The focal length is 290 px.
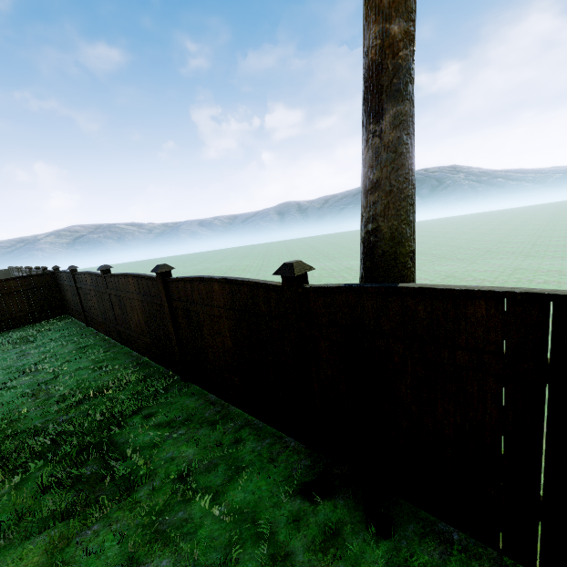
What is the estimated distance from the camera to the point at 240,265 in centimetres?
2411

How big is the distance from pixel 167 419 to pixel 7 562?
1.99m

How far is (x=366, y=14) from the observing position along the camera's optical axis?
256cm

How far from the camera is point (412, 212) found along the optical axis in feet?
8.79

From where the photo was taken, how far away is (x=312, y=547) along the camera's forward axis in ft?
7.93

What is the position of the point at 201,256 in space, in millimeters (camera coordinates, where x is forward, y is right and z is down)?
(42780, -11913, -3927)

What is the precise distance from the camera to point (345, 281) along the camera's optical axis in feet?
40.4

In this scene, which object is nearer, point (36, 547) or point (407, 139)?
point (407, 139)

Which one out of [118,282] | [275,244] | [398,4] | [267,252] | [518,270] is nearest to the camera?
[398,4]

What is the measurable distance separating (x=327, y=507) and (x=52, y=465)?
3.64 m

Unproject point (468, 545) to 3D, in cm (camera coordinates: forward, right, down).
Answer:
(227, 146, 207)

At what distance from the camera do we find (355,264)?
16.7 metres

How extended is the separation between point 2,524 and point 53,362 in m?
5.47

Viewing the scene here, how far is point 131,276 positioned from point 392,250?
5.61m

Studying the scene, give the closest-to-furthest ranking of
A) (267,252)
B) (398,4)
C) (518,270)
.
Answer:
(398,4)
(518,270)
(267,252)

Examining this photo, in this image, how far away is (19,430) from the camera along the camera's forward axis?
469cm

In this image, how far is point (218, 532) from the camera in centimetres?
265

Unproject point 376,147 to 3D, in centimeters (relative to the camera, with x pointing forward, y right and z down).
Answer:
(260, 83, -121)

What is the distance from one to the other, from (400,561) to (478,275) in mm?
10287

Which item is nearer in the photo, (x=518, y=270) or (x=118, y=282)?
(x=118, y=282)

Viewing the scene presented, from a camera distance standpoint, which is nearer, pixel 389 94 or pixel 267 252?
pixel 389 94

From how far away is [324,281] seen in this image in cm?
1282

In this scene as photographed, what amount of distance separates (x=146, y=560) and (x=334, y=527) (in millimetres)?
1650
